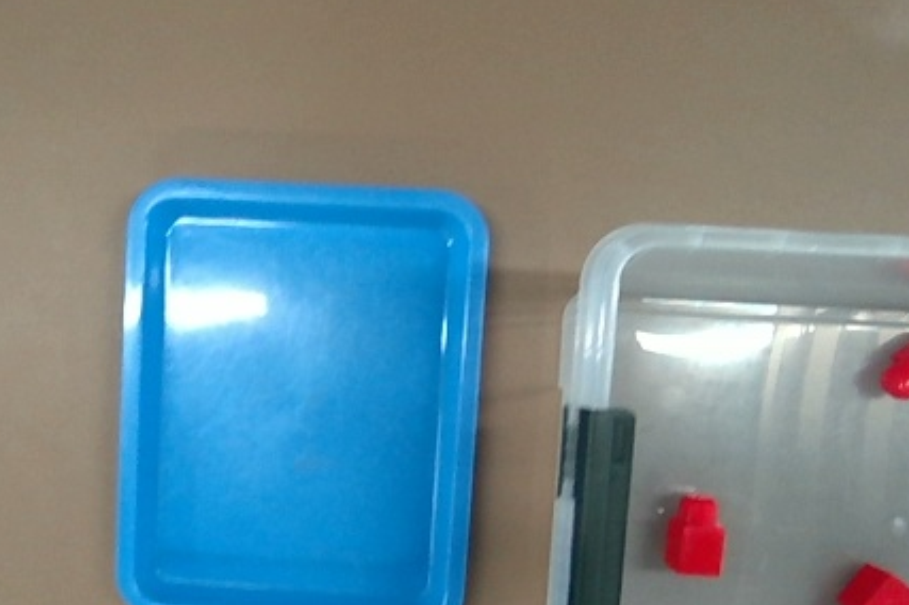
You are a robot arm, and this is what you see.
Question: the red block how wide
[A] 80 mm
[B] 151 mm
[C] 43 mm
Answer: C

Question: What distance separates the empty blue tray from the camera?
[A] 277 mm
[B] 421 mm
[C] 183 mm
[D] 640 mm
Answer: D

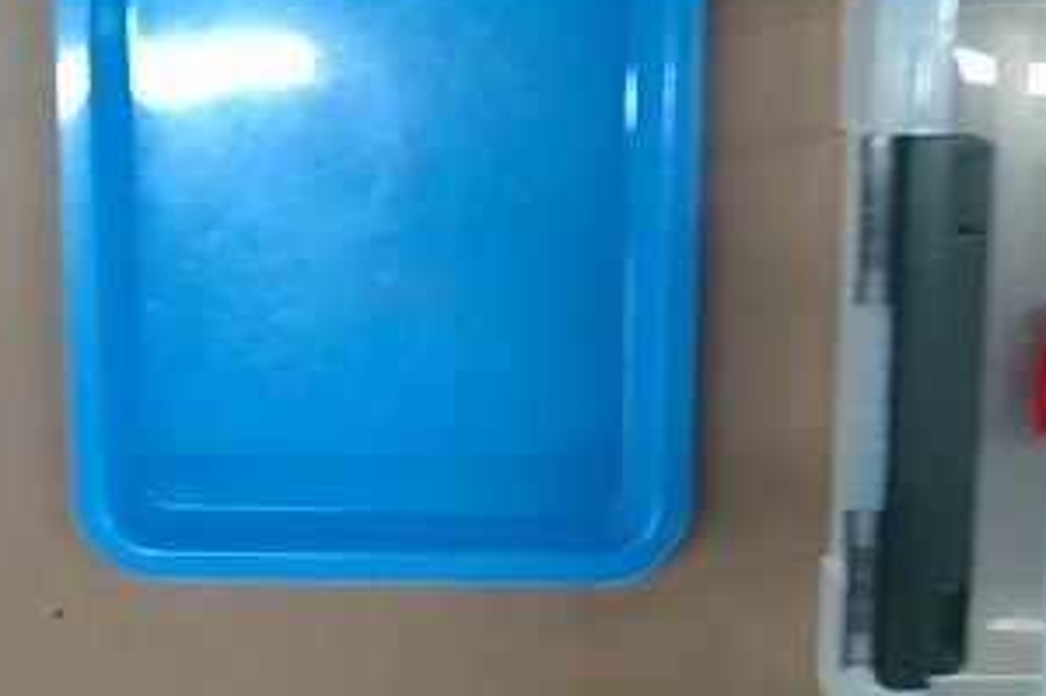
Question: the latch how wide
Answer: 28 mm

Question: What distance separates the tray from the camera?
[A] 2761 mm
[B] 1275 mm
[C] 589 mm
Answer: C

